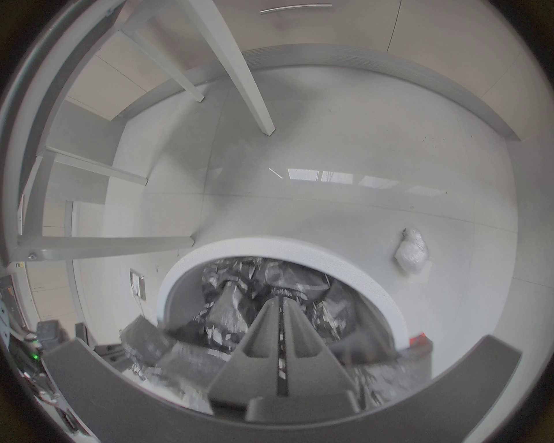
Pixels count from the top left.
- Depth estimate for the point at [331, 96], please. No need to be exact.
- Approximately 13 in.
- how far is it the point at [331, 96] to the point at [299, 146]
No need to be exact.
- Approximately 8 in.
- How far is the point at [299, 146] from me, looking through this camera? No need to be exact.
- Approximately 13 in.
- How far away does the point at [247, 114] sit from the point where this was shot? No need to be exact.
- Approximately 14 in.
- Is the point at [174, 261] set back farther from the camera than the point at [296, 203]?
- Yes.
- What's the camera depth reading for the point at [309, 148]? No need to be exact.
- Approximately 13 in.
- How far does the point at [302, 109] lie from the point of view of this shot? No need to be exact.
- Approximately 13 in.
